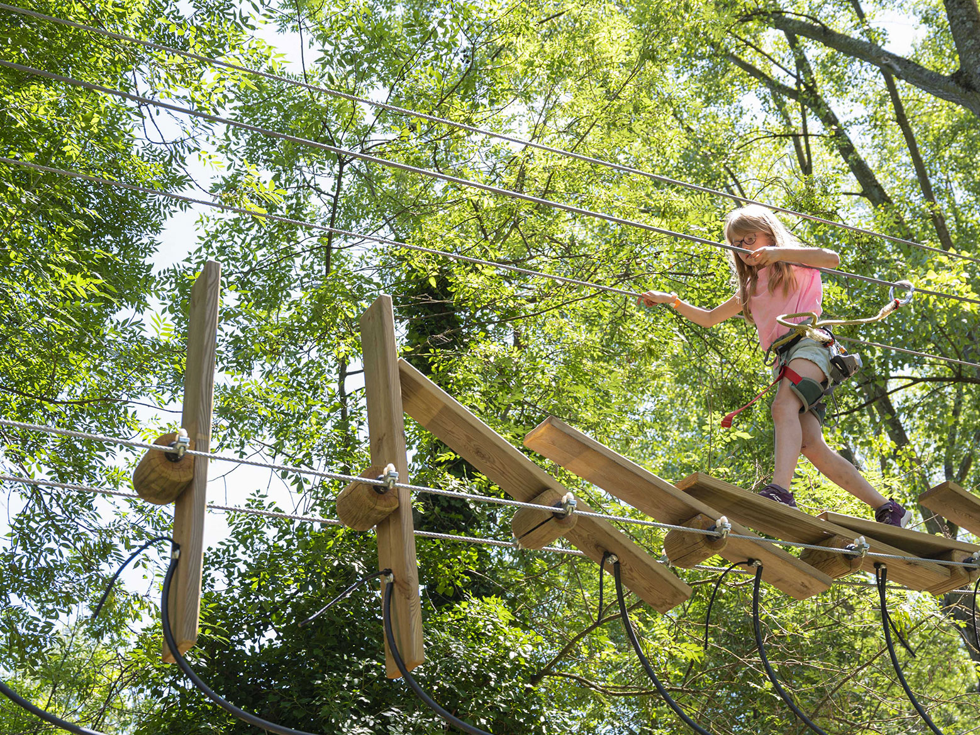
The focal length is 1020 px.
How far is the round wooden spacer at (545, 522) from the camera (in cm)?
296.5
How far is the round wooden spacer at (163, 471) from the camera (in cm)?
243.9
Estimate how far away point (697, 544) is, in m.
3.199
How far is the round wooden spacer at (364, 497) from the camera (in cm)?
266.2
